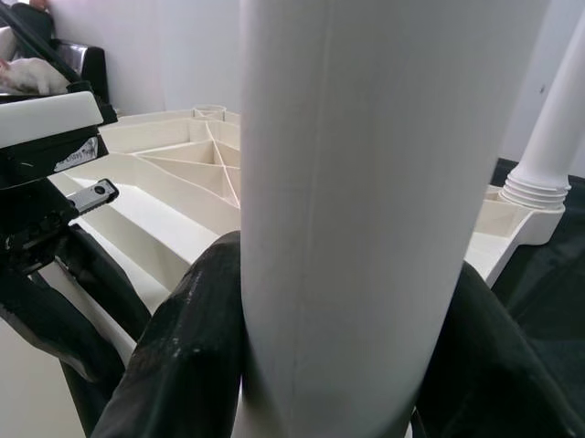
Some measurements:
In this image, which is closer: point [515, 253] or point [576, 99]?
Point [576, 99]
Estimate the distance from the camera to point [579, 374].
About 24.5 centimetres
Need to know the nearer one: point [97, 273] or point [495, 274].
Point [97, 273]
What distance separates point [544, 155] from point [515, 253]?
About 10.2 centimetres
Is point [544, 155] further back in the scene than point [309, 382]? Return a boolean.
True
Give me the direct distance from point [495, 274] to point [309, 382].
About 30.3 centimetres
